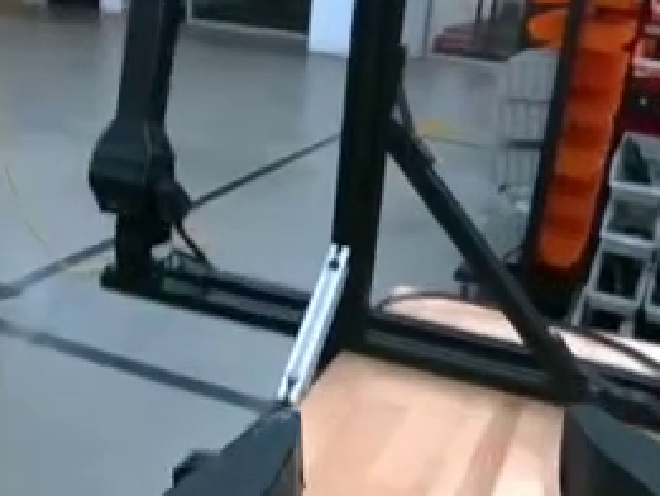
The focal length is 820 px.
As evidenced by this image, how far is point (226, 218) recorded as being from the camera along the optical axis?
136.32 inches

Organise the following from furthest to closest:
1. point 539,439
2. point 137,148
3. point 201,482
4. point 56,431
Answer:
point 56,431
point 137,148
point 539,439
point 201,482

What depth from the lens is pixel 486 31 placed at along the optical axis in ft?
15.439

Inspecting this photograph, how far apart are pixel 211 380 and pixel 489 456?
75.14 inches

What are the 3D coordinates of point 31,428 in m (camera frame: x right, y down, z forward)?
(-0.802, 0.489, 2.171)

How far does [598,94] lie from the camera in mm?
2569

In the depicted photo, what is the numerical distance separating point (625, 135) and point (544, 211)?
0.492 m

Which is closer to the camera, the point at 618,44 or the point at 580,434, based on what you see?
the point at 580,434

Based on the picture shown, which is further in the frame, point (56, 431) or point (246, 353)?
point (246, 353)

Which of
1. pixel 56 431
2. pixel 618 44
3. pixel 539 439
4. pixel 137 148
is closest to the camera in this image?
pixel 539 439

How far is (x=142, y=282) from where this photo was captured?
2.876ft

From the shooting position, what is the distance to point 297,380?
71.6 cm

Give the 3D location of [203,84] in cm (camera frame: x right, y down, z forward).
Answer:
(-80.4, -103.2, 529.3)

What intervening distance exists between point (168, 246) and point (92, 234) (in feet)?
8.966

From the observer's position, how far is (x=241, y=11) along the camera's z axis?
19.650 ft

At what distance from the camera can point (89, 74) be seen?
17.490 feet

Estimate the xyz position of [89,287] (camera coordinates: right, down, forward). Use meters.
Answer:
(-0.897, 0.151, 3.054)

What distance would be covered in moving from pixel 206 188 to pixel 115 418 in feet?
5.454

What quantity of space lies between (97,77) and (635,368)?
5.062m

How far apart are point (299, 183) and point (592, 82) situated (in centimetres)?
173.1

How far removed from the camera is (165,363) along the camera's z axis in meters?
2.558

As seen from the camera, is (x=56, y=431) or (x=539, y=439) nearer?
(x=539, y=439)

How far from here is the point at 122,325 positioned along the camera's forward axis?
9.141ft
